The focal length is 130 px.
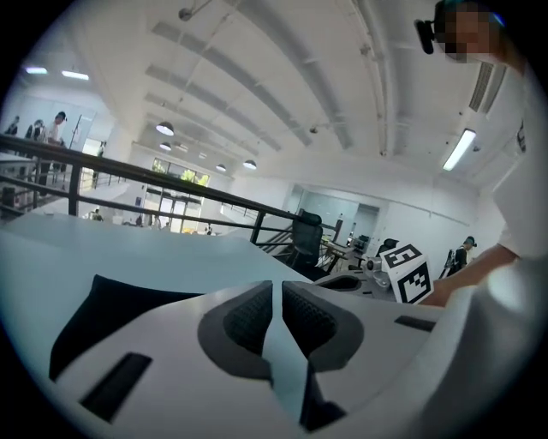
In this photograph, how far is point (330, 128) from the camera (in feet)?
9.806

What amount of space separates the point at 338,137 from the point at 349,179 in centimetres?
134.2

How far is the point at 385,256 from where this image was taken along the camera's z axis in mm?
178

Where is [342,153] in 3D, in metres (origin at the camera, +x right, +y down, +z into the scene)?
(2.305, -2.192, 3.933)

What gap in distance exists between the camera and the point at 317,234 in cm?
177.4

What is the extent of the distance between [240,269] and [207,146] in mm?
7670

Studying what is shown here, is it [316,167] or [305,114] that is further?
[316,167]

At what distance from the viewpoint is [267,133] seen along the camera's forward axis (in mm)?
4673

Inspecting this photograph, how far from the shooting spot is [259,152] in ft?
20.547

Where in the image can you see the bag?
[90,316]

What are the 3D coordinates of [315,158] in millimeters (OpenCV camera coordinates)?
(1491, -2245, 4563)

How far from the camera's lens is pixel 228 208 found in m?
7.410

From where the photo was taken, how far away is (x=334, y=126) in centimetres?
288.8

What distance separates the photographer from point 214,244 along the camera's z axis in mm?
657

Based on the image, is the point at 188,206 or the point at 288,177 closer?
the point at 288,177

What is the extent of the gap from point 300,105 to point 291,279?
13.217 feet

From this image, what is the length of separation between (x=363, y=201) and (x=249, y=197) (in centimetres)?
527.1
